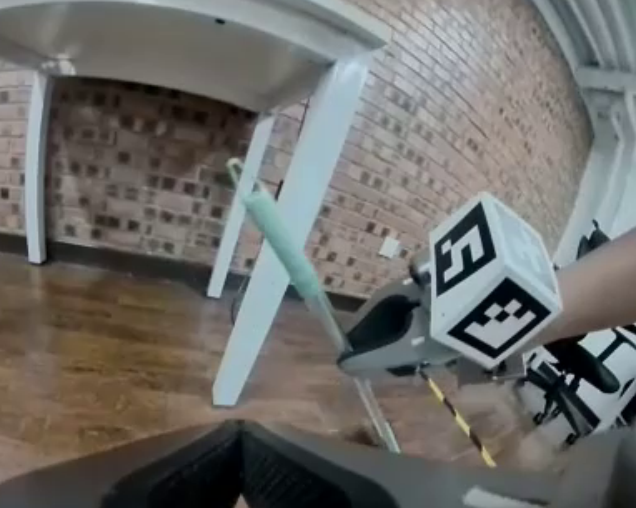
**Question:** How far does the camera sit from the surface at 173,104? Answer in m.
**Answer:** 0.709

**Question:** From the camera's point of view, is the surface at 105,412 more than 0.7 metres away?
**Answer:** No

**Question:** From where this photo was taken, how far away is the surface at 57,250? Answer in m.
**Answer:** 0.641

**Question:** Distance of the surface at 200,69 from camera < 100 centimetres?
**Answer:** Yes

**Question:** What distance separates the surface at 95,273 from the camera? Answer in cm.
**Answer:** 70.5

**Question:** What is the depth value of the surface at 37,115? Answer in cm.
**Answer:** 44.4

